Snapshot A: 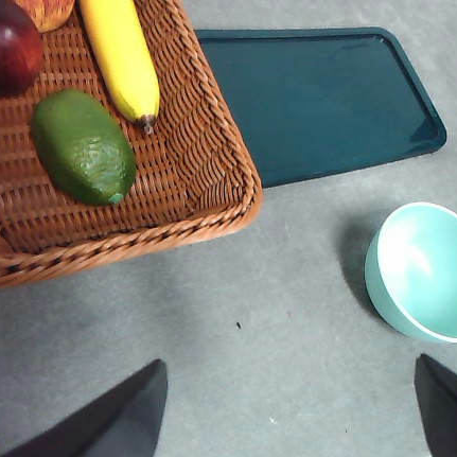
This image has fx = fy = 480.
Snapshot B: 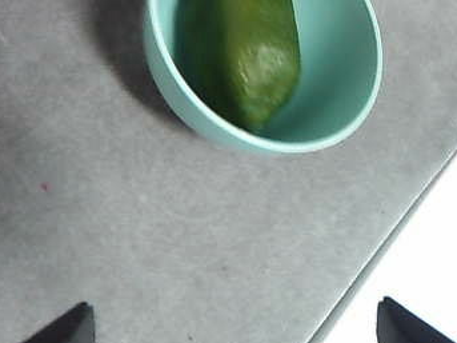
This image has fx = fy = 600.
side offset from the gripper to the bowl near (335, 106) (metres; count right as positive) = +0.05
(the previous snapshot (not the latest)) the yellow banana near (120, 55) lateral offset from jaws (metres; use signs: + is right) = -0.13
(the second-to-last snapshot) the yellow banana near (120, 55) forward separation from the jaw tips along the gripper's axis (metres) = 0.28
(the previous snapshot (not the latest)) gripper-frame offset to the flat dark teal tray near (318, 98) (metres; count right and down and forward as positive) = [+0.02, -0.05, +0.41]
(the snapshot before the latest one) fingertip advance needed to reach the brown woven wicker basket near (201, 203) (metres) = 0.26
